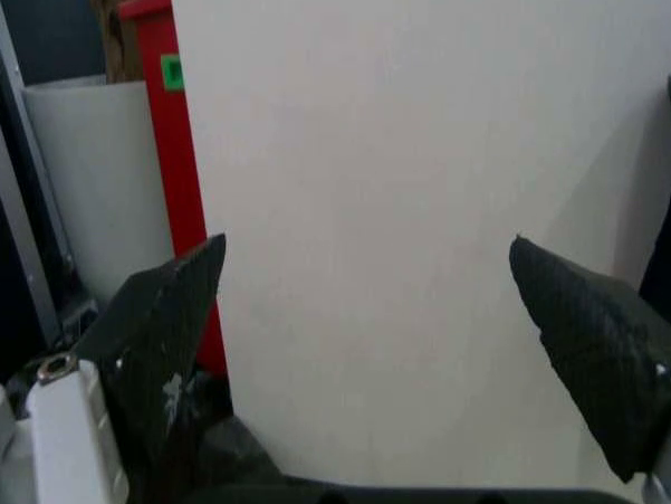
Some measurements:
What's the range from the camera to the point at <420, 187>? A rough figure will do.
16 inches
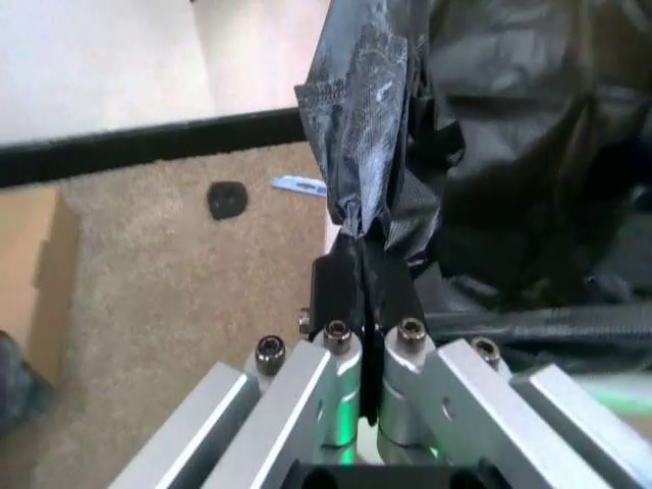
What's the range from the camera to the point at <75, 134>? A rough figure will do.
19 inches
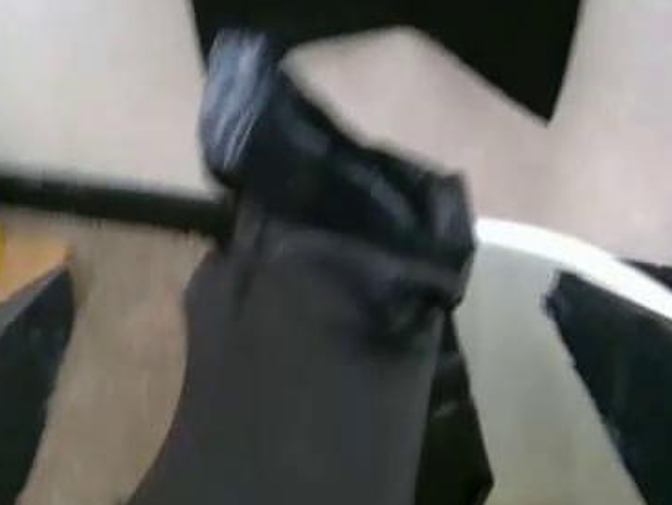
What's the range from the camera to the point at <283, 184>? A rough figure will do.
9 inches
